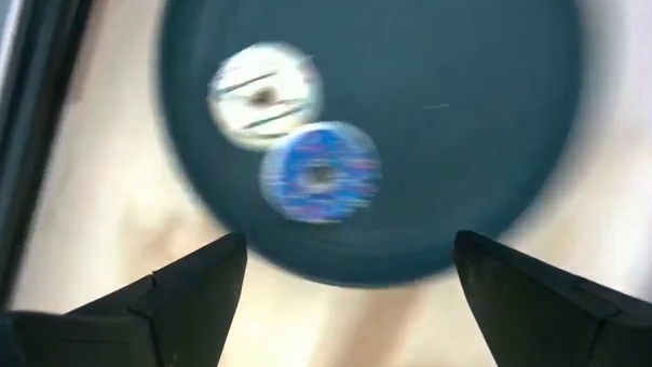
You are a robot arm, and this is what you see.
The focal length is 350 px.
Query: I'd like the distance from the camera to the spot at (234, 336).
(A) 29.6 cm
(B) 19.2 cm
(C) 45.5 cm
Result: B
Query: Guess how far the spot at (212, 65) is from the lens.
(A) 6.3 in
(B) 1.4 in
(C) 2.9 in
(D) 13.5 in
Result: A
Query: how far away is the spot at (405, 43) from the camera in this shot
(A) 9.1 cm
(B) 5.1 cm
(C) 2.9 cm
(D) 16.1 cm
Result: D
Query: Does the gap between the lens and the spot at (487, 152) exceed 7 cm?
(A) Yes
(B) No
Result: A
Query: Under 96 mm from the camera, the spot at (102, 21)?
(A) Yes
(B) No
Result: B
